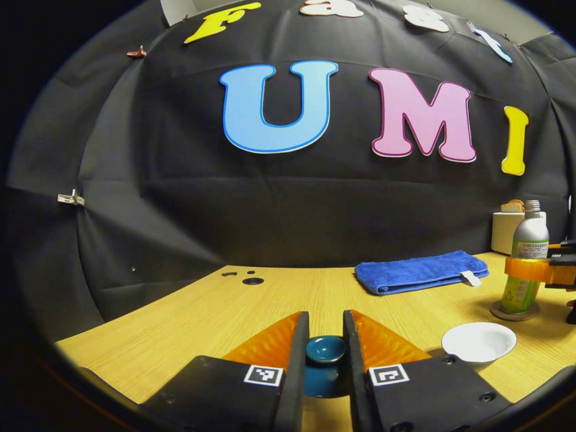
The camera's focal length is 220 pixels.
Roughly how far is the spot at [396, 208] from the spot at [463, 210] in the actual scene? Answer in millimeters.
Straight line: 250 mm.

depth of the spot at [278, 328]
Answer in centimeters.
Somewhere near 11.5 cm.

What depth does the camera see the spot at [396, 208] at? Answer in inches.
Close to 21.1 in.

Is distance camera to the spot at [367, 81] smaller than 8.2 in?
No

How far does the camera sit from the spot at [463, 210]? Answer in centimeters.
It's roughly 50.9 cm from the lens.

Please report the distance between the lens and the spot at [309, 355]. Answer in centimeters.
Maybe 9.4 cm.

